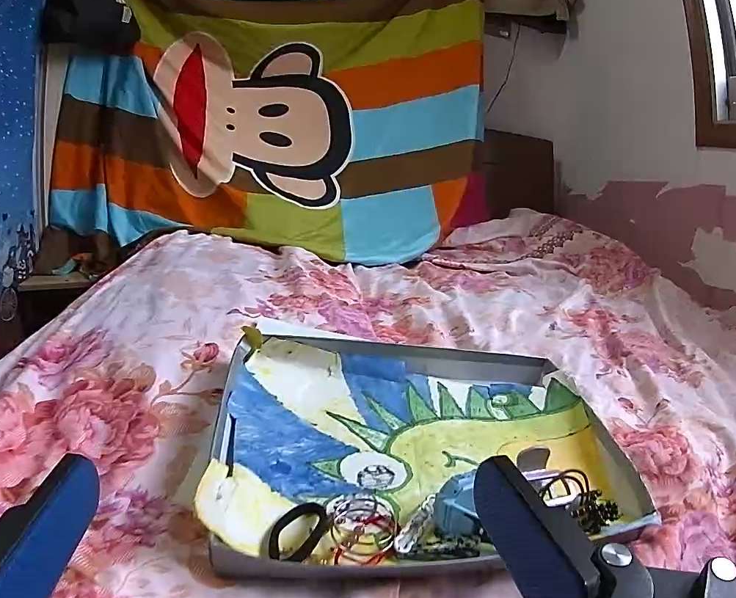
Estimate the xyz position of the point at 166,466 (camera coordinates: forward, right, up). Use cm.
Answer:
(30.8, -15.3, -13.0)

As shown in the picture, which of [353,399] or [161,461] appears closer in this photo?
[161,461]

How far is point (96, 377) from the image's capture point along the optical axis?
38.3 cm

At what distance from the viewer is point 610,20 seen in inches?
54.32

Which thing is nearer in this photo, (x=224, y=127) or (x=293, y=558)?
(x=293, y=558)

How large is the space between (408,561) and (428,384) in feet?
0.704

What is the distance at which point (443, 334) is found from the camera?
719 millimetres

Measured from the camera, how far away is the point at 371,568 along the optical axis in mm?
227

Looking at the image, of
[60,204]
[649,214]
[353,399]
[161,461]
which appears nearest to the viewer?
[161,461]

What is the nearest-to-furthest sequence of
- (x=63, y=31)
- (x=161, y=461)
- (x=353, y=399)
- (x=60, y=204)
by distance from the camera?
(x=161, y=461) < (x=353, y=399) < (x=63, y=31) < (x=60, y=204)

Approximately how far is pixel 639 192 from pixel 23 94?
1.947m

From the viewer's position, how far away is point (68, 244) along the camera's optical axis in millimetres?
1123

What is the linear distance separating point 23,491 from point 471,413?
404mm

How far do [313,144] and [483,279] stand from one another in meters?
0.734

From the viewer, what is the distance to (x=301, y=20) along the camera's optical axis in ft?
4.709

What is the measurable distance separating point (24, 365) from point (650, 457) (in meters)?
0.659

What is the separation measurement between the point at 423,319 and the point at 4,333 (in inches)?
39.55

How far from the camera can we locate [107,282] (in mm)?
614

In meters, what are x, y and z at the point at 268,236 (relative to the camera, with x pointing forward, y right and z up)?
(1.184, -0.264, 0.169)

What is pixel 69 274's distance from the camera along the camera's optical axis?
41.66 inches

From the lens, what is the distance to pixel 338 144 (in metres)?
1.469

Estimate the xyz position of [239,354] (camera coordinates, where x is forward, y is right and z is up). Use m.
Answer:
(0.403, -0.118, -0.051)

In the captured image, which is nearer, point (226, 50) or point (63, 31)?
point (63, 31)
